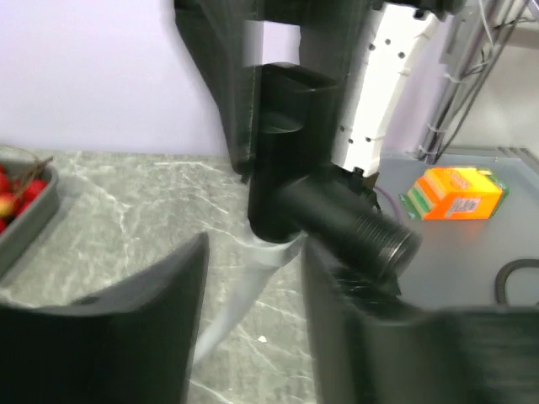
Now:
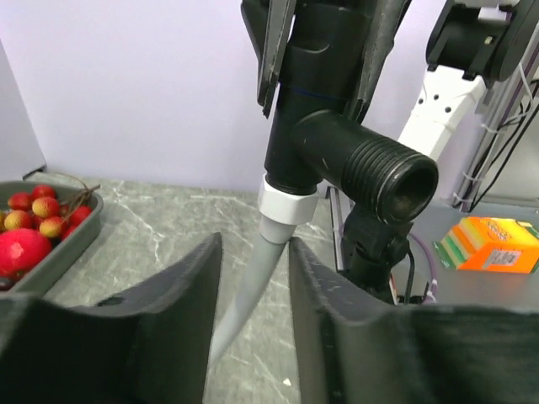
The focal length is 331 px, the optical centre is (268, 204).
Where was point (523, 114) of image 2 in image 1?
[485, 62]
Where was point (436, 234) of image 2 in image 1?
[403, 187]
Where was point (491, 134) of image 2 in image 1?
[454, 84]
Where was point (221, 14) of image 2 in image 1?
out of view
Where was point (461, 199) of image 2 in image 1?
[426, 151]
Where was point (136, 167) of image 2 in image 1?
[92, 135]
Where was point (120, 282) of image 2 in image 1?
[86, 256]
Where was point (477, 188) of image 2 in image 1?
[441, 139]
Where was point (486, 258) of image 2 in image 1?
[449, 207]
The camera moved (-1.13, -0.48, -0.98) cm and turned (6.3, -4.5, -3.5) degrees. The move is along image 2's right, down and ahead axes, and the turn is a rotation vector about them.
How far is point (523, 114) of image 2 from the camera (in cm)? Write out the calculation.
Match in image 1: (485, 62)
Lens distortion: small
With the camera's turn undone = (485, 62) rotated by (-6.3, 4.5, 3.5) degrees = (522, 111)
Parallax in y = 111 - 114 = -3 px, too small to triangulate
Depth: about 60.2 cm
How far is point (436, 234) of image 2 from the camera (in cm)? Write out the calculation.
Match in image 1: (403, 187)
Lens distortion: small
With the camera's turn undone = (403, 187) rotated by (-6.3, 4.5, 3.5) degrees = (434, 233)
Parallax in x = 434 - 436 = -2 px, too small to triangulate
Depth: about 65.3 cm
